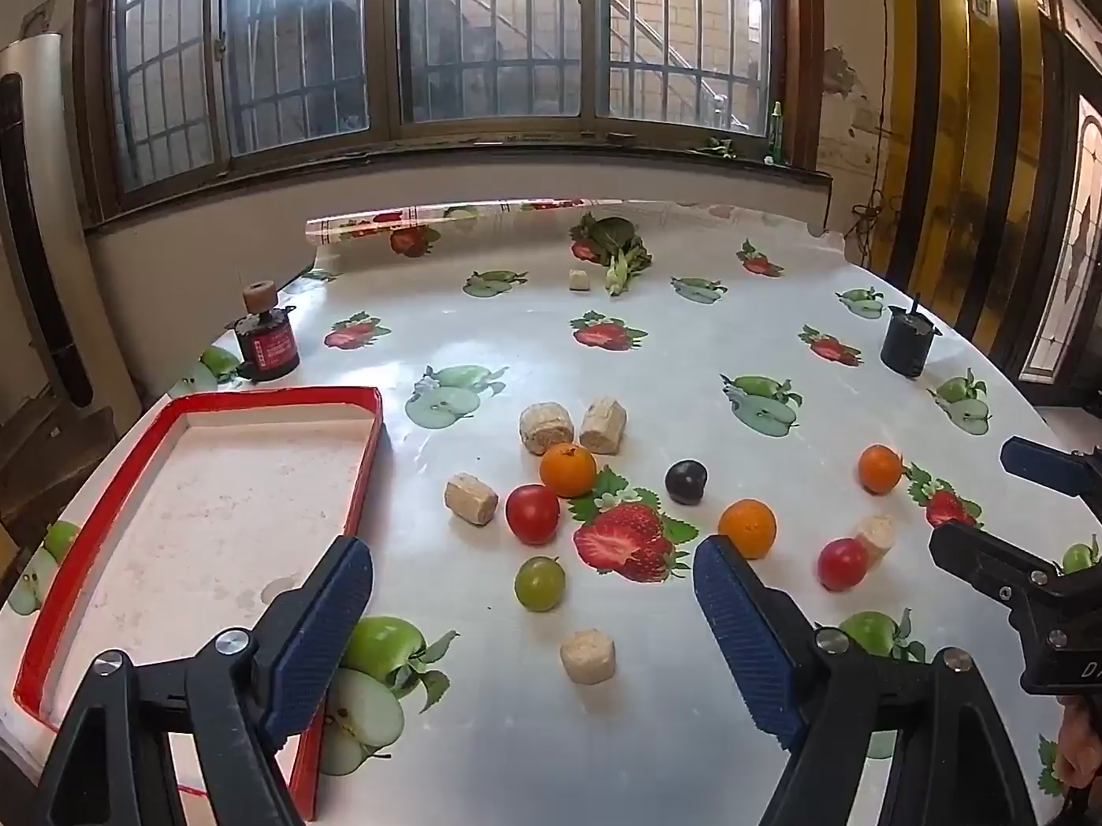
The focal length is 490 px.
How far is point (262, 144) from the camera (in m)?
1.386
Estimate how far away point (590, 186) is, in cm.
130.7
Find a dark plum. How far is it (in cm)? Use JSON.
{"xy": [686, 481], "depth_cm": 28.7}
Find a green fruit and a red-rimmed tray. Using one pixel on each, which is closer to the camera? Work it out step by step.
Green fruit: pixel (540, 584), depth ≈ 22.8 cm
Red-rimmed tray: pixel (280, 396), depth ≈ 35.5 cm
Comparison: 22.8 < 35.5
Closer to the camera: green fruit
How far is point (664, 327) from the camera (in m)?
0.498
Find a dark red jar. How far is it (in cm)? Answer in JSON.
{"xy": [266, 344], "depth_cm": 40.9}
